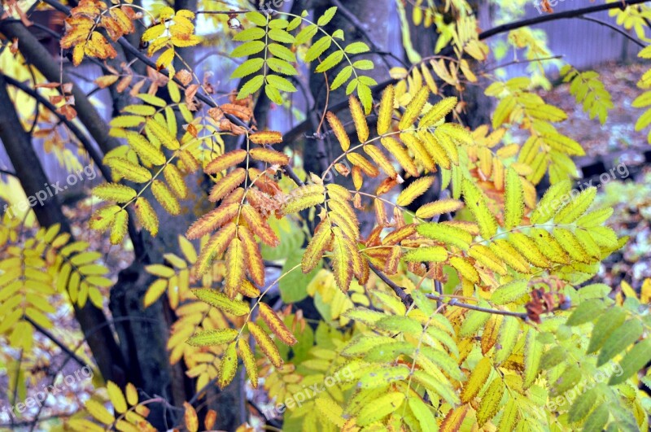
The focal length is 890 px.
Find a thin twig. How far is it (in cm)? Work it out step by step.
Pixel: (614, 29)
Opposite edges: (579, 16), (645, 45)
Span in the image = sqrt((645 - 579)^2 + (45 - 16)^2) = 72 px
Real span: about 8.2 cm
Depth = focal length * real span / span in the image = 890 * 8.2 / 72 = 101.4 cm
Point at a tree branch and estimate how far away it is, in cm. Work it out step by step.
Pixel: (439, 298)
Opposite edges: (369, 266), (526, 318)
Span in the image = sqrt((526 - 369)^2 + (318 - 266)^2) = 165 px
Real span: about 13.3 cm
Depth = focal length * real span / span in the image = 890 * 13.3 / 165 = 71.7 cm
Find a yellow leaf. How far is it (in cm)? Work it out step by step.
Pixel: (341, 259)
Opposite edges: (337, 227), (344, 291)
Span in the image = sqrt((344 - 337)^2 + (291 - 227)^2) = 64 px
Real span: about 5.0 cm
Depth = focal length * real span / span in the image = 890 * 5.0 / 64 = 69.5 cm
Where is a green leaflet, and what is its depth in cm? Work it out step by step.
Pixel: (513, 200)
Opposite edges: (513, 168), (513, 228)
Span in the image = 228 - 168 = 60 px
Real span: about 4.7 cm
Depth = focal length * real span / span in the image = 890 * 4.7 / 60 = 69.7 cm
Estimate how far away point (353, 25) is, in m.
1.212
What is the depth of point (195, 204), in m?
1.229
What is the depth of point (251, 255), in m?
0.679
